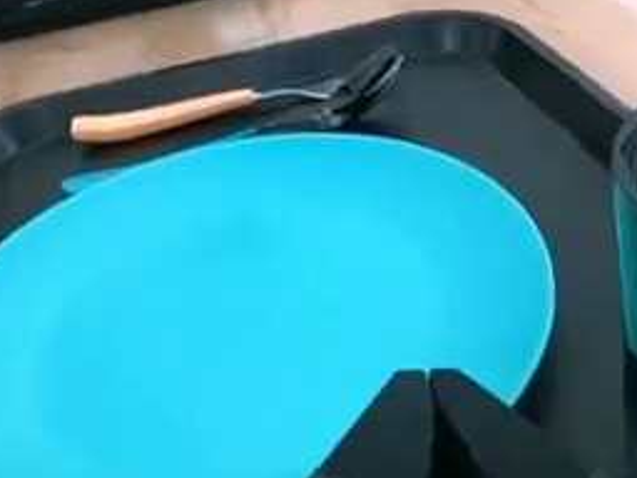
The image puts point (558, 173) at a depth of 328mm.
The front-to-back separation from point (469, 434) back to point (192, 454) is 149mm.
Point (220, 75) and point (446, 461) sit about 360mm from each other.
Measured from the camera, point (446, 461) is 87mm away.
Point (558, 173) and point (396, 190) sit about 71mm from each other.
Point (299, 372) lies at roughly 253mm from the camera.
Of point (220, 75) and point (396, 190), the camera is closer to point (396, 190).
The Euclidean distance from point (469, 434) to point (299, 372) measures 173mm.
